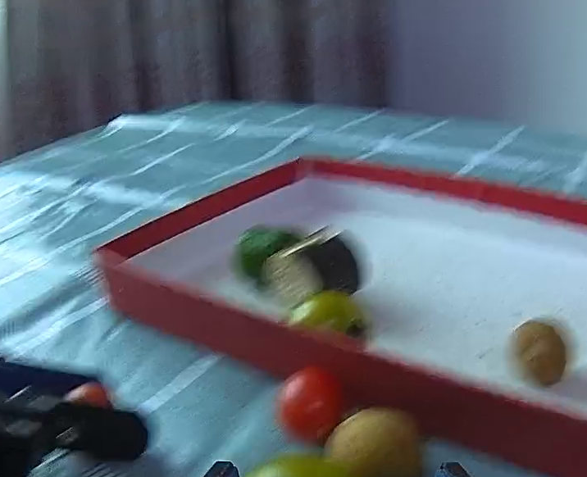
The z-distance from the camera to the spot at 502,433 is 18.0cm.
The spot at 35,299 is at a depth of 33.1cm.
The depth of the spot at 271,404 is 23.2cm.
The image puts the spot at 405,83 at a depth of 141.1cm.
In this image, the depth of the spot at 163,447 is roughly 21.2cm.
